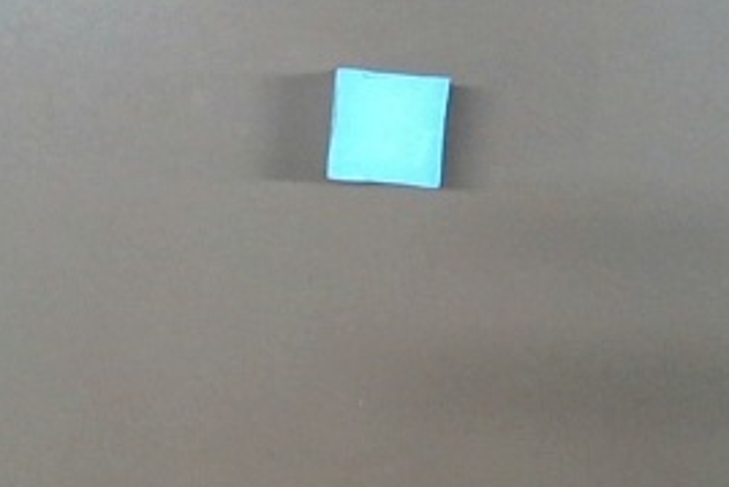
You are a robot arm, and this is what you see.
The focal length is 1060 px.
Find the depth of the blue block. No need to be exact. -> 57cm
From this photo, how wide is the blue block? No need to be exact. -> 6cm
